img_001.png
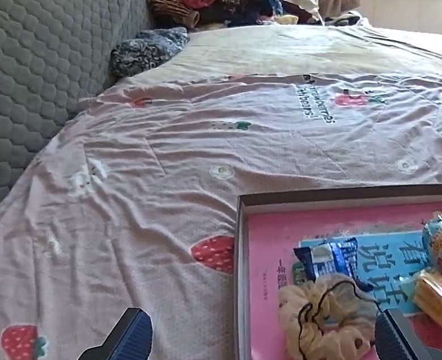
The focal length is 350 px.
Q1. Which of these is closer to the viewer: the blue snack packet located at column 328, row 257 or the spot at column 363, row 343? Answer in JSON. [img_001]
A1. {"estimate": "spot at column 363, row 343"}

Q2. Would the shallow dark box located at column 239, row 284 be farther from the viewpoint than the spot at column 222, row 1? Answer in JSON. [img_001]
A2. {"estimate": false}

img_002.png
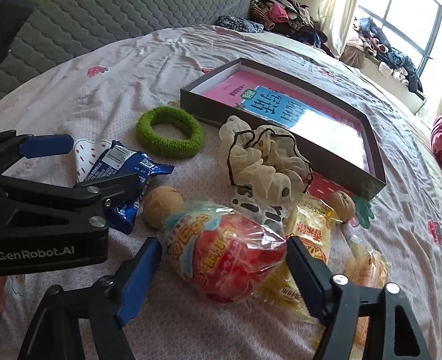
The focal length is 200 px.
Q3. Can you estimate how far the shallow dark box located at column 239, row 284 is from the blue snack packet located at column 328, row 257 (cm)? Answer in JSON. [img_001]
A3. {"estimate_cm": 9.3}

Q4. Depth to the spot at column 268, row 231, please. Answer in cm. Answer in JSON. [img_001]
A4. {"estimate_cm": 40.6}

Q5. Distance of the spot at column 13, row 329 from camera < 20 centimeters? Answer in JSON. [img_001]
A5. {"estimate": false}

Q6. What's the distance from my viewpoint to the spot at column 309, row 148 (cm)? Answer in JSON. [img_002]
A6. {"estimate_cm": 21.6}

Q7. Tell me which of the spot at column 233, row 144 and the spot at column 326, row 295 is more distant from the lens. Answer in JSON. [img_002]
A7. {"estimate": "spot at column 233, row 144"}

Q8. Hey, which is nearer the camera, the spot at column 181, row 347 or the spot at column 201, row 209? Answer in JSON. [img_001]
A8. {"estimate": "spot at column 181, row 347"}

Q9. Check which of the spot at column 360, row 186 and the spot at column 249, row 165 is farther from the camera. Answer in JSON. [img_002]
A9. {"estimate": "spot at column 360, row 186"}

